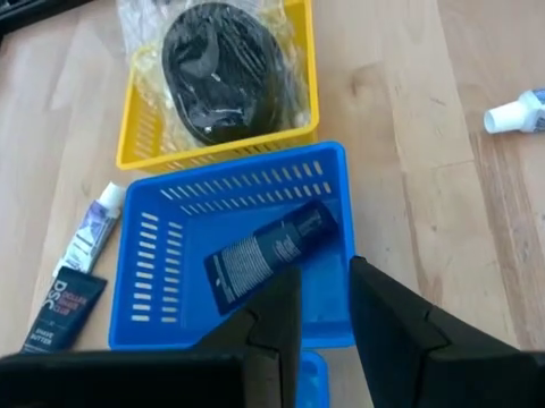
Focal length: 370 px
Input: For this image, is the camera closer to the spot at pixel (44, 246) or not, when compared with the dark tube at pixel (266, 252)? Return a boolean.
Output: false
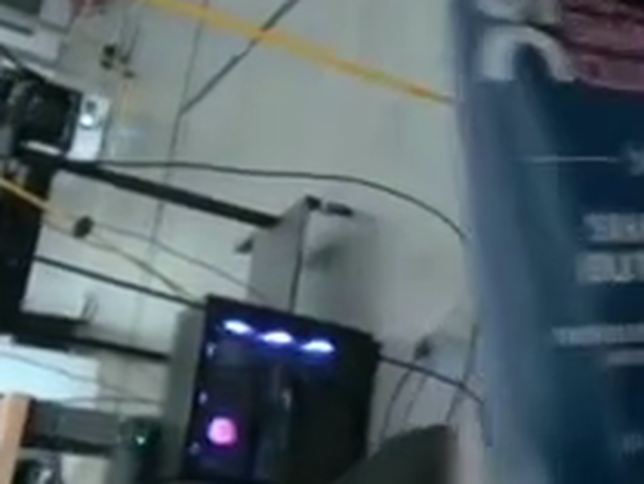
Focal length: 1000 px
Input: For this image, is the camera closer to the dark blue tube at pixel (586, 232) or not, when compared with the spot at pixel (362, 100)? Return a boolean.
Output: true
